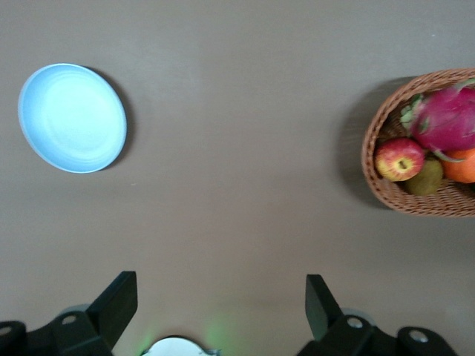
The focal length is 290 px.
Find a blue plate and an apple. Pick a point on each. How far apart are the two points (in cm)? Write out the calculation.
Blue plate: pixel (73, 117), depth ≈ 54.3 cm
Apple: pixel (399, 159), depth ≈ 46.3 cm
Offset in the image plane ≈ 58.3 cm
Depth offset = 54.3 − 46.3 = 8.0 cm
Straight-line distance = √(offset in the image plane² + depth offset²) = √(58.3² + 8.0²) = 58.8 cm
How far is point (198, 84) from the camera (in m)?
0.518
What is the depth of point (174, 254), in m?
0.626
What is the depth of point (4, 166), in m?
0.587
